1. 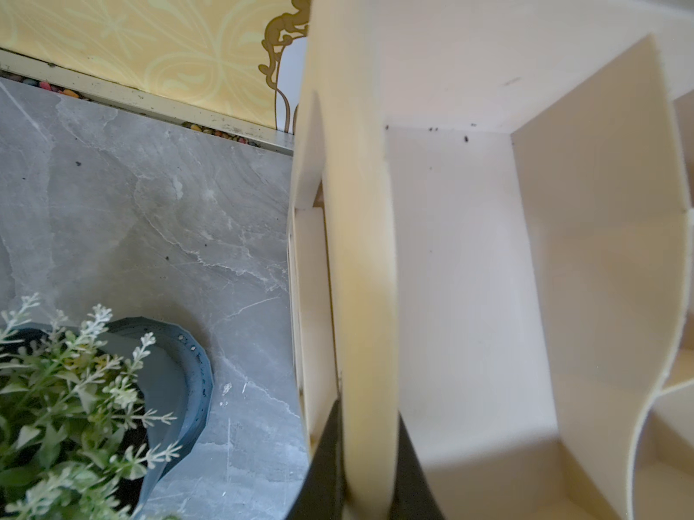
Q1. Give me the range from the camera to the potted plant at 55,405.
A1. Around 14.6 centimeters.

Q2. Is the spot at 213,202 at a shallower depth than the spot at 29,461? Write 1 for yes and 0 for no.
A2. 0

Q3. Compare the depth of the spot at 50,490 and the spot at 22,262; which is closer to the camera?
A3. The spot at 50,490.

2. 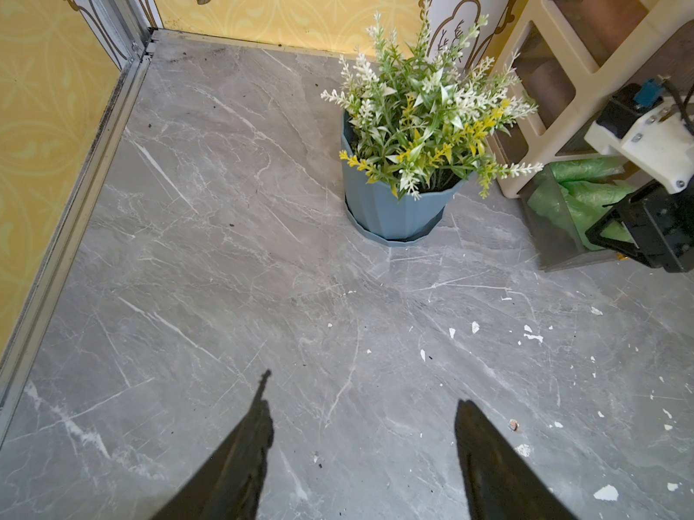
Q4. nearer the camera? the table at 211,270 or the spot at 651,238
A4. The spot at 651,238.

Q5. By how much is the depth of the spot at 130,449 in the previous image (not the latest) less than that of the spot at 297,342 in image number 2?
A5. 16.8 centimeters.

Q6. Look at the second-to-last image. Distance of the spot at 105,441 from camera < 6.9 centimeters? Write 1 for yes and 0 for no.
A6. 0

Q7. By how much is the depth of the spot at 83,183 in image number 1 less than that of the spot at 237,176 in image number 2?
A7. 7.9 centimeters.

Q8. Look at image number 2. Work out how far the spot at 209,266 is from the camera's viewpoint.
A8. Around 33.5 centimeters.

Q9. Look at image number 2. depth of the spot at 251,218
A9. Around 36.0 centimeters.

